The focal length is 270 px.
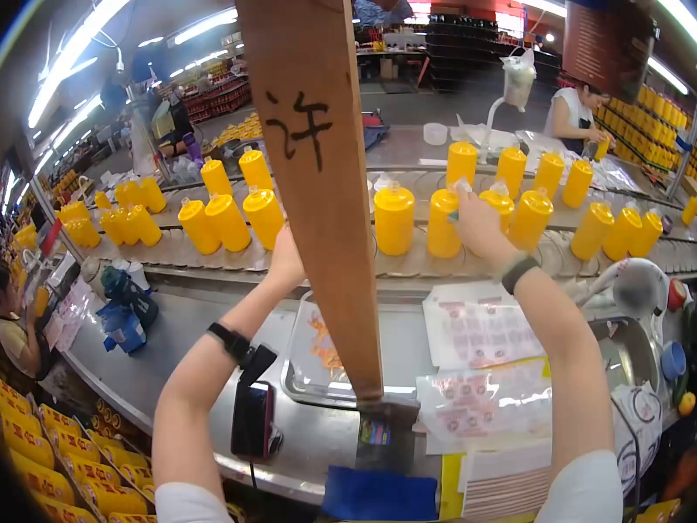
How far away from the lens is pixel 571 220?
0.848 metres

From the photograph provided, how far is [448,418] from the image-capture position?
0.394 metres

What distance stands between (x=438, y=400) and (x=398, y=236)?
14.73 inches

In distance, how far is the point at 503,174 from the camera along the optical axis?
0.678m

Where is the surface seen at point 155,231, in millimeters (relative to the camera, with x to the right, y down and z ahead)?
(-754, -107, 841)

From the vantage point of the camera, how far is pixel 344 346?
228mm

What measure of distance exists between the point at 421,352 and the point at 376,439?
18.8 cm

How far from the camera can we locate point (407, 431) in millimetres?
395

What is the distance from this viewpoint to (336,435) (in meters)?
0.419

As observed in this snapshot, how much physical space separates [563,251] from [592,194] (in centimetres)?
51.1

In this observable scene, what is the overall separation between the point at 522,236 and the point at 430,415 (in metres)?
0.467

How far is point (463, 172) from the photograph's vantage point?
702mm

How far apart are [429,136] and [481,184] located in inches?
15.45

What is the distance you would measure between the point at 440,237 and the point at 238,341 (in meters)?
0.479

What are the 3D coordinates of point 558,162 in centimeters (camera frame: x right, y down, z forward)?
(67.9, -31.7, 62.6)

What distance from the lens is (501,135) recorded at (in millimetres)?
1158

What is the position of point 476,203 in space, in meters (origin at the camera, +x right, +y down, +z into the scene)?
(0.241, -0.108, 0.455)

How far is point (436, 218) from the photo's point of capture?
570 mm
